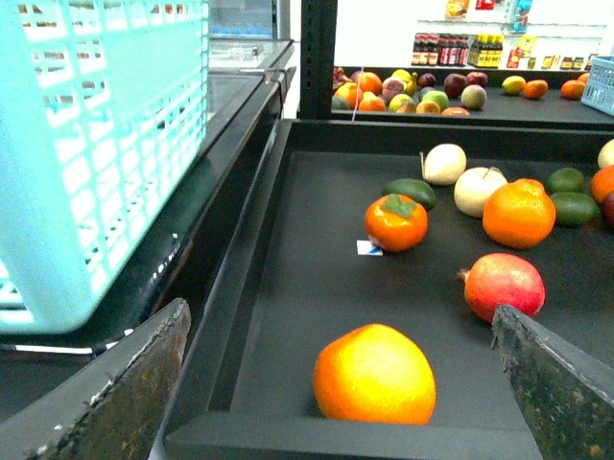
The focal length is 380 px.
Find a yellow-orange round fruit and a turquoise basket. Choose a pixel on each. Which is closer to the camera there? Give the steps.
Yellow-orange round fruit: pixel (374, 375), depth ≈ 28.5 cm
Turquoise basket: pixel (87, 144), depth ≈ 18.3 cm
Comparison: 18.3 < 28.5
Answer: turquoise basket
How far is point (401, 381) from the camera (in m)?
0.283
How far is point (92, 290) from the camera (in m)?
0.190
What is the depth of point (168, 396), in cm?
9.0
